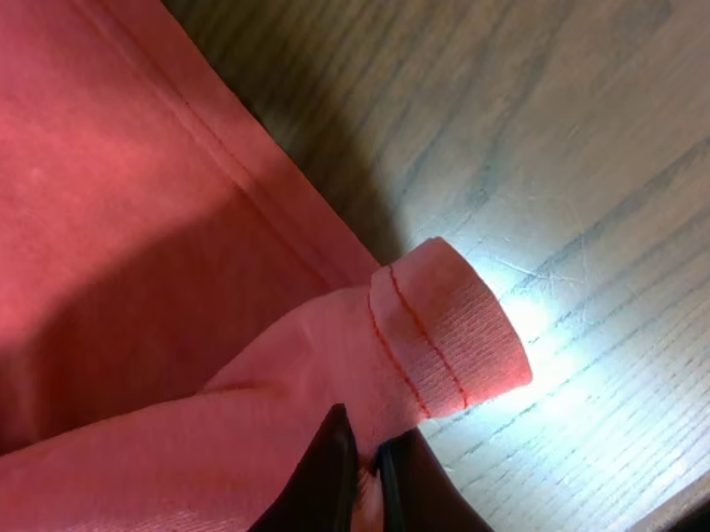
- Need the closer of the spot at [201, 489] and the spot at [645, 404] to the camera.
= spot at [201, 489]
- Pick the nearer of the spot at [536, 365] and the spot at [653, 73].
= spot at [653, 73]
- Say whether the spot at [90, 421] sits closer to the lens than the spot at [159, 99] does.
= no
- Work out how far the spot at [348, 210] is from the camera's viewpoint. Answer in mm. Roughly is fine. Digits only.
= 160
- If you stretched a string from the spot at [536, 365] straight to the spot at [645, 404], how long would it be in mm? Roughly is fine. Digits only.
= 58
